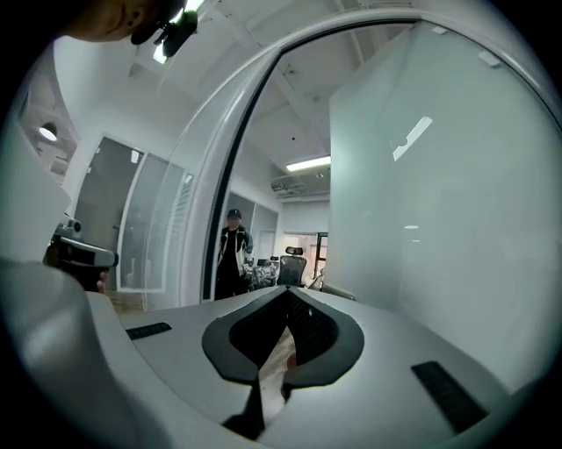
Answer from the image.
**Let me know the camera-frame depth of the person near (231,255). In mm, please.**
1632 millimeters.

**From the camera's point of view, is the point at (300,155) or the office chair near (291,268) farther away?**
The point at (300,155).

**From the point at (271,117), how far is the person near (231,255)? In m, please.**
2.844 meters.

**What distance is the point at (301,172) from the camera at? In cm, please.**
359.7 centimeters.

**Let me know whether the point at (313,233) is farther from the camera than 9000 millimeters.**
Nope.

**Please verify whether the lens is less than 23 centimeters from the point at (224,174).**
Nope.

